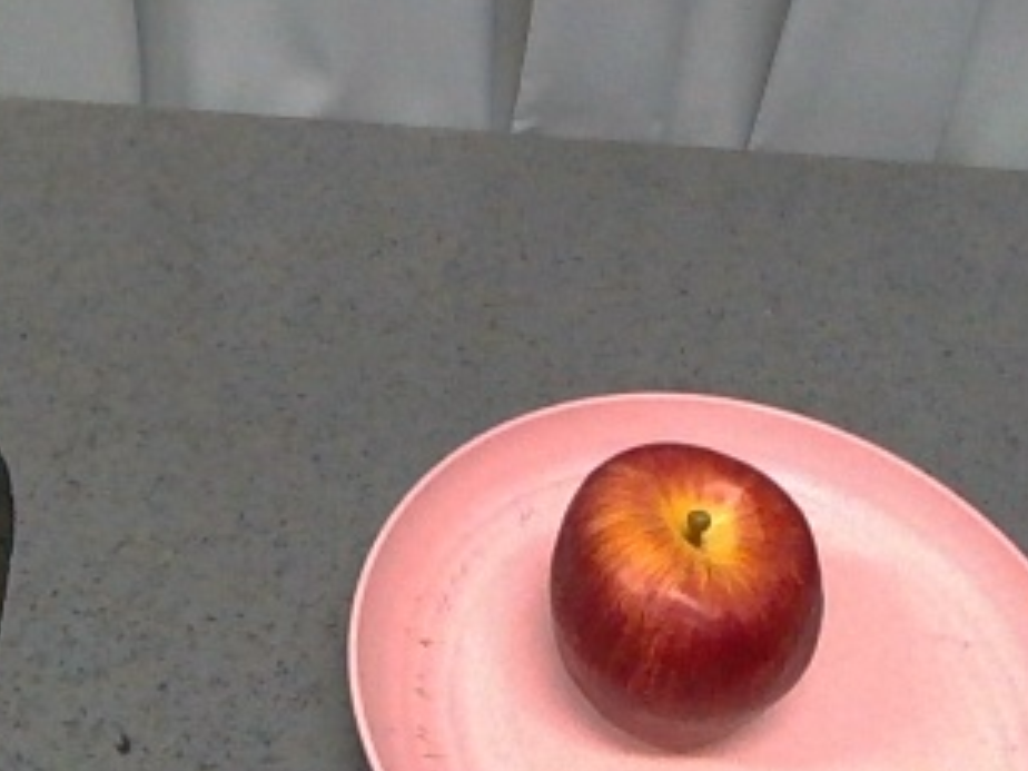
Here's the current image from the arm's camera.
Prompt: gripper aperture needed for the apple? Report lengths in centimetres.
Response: around 7.5 cm

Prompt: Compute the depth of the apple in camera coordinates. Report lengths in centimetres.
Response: around 36.2 cm

